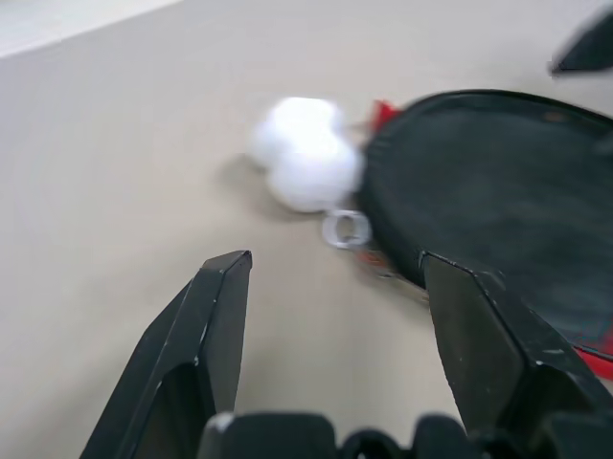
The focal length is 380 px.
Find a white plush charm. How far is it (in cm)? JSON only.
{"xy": [313, 166], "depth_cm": 16.8}
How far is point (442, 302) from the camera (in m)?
0.089
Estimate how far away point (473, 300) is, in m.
0.075
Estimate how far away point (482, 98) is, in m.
0.227
